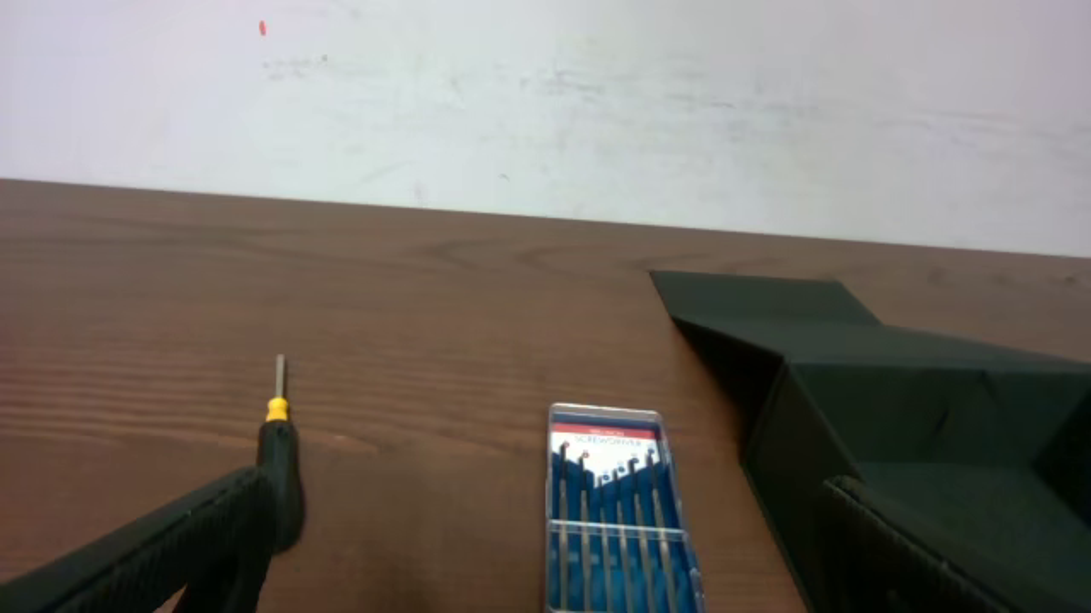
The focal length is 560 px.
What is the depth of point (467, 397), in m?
0.359
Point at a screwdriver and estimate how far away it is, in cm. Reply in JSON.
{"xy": [278, 436], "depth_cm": 29.1}
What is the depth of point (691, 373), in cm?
40.7
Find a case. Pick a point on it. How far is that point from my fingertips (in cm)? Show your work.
Where the fingertips would meet: at (544, 502), depth ≈ 9.5 cm
Case: at (619, 550), depth ≈ 26.4 cm
Forward = object depth - fingertip depth = 26.4 - 9.5 = 16.9 cm
Right of the fingertips ≈ 3.4 cm
Down from the fingertips ≈ 8.3 cm
Total distance = √(forward² + right² + down²) = √(16.9² + 3.4² + 8.3²) = 19.1 cm
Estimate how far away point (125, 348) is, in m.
0.362
